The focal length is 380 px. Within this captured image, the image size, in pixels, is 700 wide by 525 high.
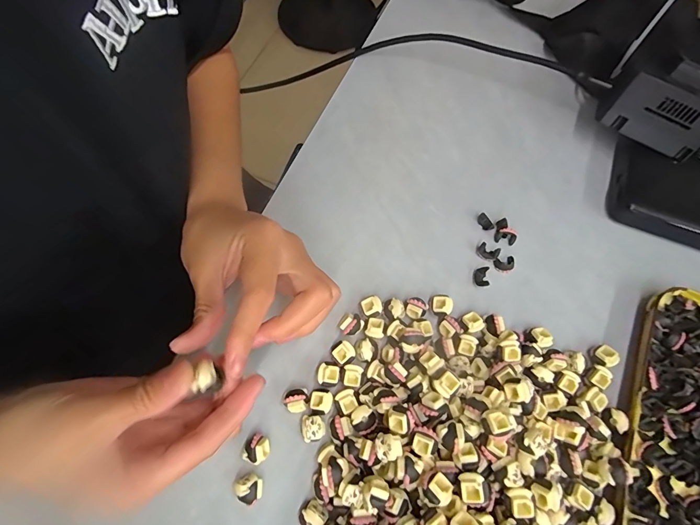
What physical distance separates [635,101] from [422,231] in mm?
197

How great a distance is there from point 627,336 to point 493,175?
6.46 inches

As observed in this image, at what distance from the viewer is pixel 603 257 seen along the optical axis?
1.015 feet

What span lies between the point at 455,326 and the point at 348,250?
101 mm

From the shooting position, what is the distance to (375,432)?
0.242m

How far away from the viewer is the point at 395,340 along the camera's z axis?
0.267 metres

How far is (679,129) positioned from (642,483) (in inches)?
10.37

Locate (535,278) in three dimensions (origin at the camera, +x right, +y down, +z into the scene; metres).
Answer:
(0.148, 0.013, 0.299)

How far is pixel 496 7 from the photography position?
0.413 metres

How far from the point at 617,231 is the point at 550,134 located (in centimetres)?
10.9

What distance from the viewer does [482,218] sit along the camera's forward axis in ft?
1.027

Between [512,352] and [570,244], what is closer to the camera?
[512,352]

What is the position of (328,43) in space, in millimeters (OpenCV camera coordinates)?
(-86, -864, 1483)

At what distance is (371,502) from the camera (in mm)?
204

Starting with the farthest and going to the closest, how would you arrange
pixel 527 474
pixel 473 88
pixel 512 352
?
pixel 473 88 > pixel 512 352 > pixel 527 474

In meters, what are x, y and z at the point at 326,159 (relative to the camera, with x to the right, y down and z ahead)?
(-0.021, -0.092, 0.333)

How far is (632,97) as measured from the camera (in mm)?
298

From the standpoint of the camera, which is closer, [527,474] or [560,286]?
[527,474]

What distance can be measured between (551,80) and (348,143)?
22.0 cm

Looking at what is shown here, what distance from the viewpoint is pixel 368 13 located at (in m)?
1.536

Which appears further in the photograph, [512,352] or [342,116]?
[342,116]

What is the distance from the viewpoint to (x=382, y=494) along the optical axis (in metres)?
0.208

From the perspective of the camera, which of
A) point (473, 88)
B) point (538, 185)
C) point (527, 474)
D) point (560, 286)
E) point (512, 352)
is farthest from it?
point (473, 88)
